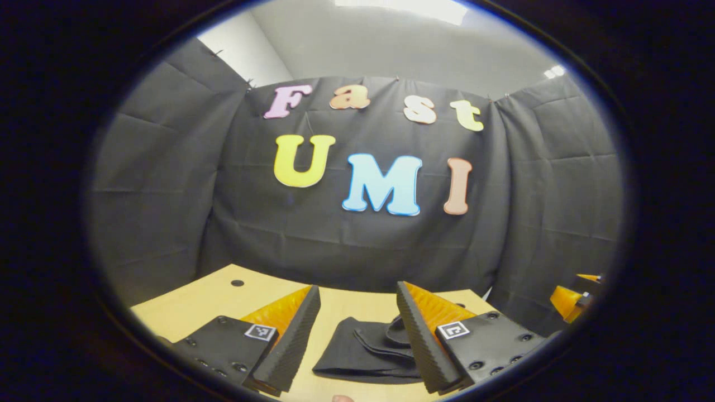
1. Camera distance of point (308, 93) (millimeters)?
About 1033 mm.
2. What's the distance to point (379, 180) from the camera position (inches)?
I'd say 35.3 in.
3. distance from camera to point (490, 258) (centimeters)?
I'd say 74.6 cm.
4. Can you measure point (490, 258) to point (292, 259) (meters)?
I'd say 1.126 m.
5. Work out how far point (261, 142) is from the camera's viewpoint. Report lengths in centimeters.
101.7 cm, roughly.
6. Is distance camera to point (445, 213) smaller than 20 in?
no
